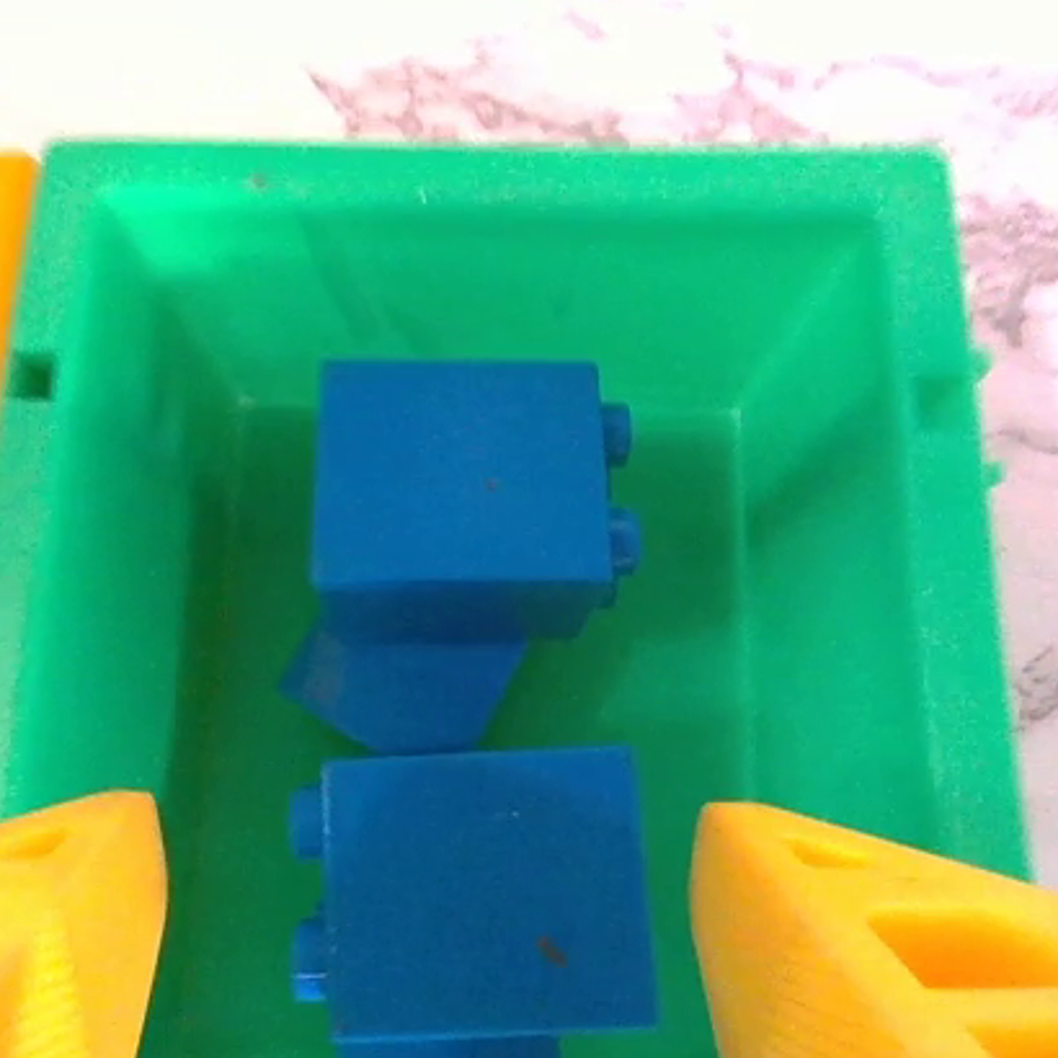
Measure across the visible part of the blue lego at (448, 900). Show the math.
Actual size ≈ 3.8 cm
Edge pixels: (322, 911), (644, 885)
Apparent size = √((644 - 322)² + (911 - 885)²) = 323 px
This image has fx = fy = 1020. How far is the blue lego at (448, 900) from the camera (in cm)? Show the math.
Distance from the camera = focal length · actual size / apparent size = 1020 · 3.8 / 323 = 12.0 cm
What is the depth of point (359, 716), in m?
0.161
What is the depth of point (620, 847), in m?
0.120
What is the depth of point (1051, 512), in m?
0.192
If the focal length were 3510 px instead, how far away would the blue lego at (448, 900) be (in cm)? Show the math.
Distance from the camera = focal length · actual size / apparent size = 3510 · 3.8 / 323 = 41.3 cm
